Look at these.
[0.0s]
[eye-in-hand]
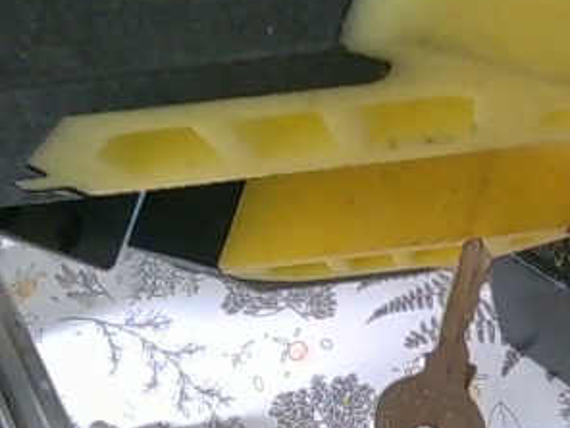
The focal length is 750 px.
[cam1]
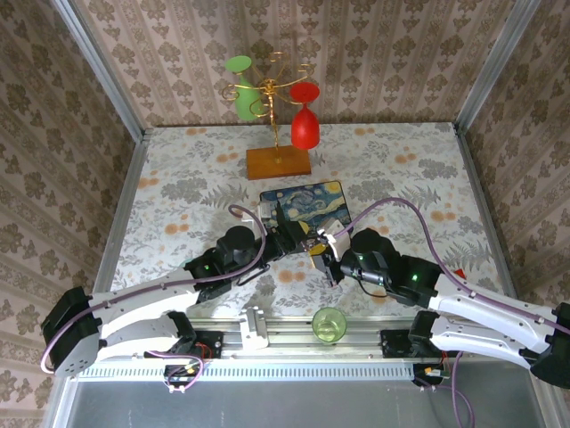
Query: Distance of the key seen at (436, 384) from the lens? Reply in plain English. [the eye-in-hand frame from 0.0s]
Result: Depth: 0.092m.
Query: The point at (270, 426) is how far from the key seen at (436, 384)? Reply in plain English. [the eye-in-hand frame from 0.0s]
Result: Just about 0.247m.
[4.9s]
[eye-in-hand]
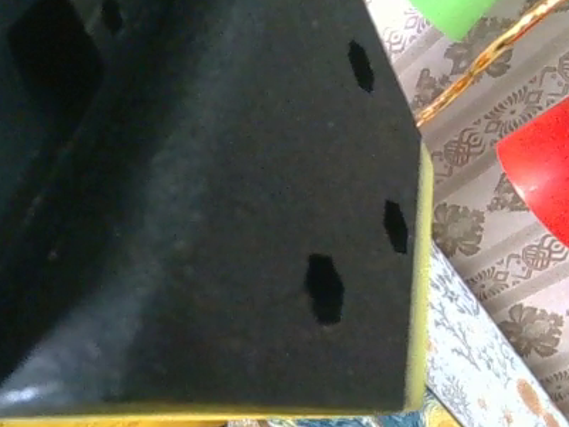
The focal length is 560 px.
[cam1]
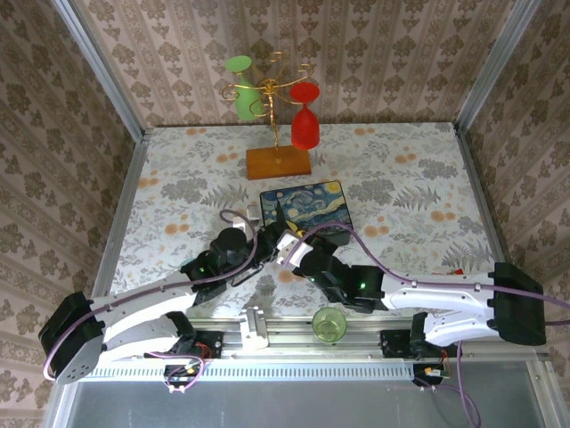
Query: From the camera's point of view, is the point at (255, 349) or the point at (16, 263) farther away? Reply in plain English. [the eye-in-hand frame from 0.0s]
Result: The more distant is the point at (16, 263).
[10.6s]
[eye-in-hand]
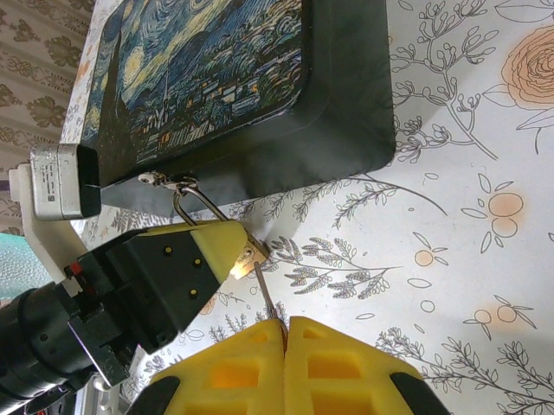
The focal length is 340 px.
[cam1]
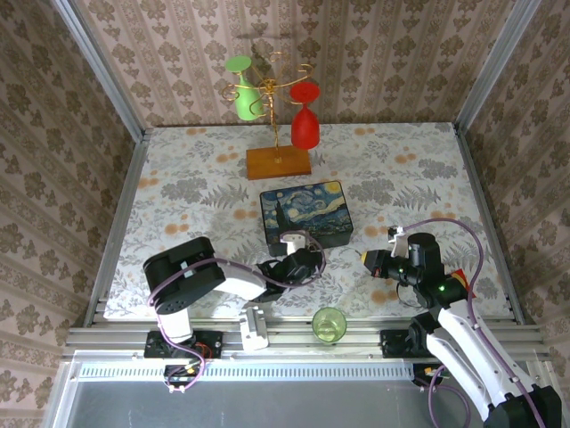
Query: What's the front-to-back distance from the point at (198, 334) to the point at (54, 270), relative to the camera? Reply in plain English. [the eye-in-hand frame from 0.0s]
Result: Looks like 0.057m.
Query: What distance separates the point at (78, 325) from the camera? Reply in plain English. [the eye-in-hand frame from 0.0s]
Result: Close to 0.399m.
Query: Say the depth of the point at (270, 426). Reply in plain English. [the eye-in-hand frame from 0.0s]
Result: It's roughly 0.328m from the lens.
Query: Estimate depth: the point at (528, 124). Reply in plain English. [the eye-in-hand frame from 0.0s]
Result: It's about 0.063m away.
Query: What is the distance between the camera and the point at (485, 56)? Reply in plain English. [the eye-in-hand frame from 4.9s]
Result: About 0.392m from the camera.
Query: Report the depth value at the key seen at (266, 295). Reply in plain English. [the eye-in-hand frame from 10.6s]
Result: That's 0.220m.
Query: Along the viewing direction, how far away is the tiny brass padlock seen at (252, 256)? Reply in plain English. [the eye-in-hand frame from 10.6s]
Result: It's 0.224m away.
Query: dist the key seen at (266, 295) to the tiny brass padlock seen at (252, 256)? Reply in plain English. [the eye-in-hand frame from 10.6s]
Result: Looks like 0.027m.
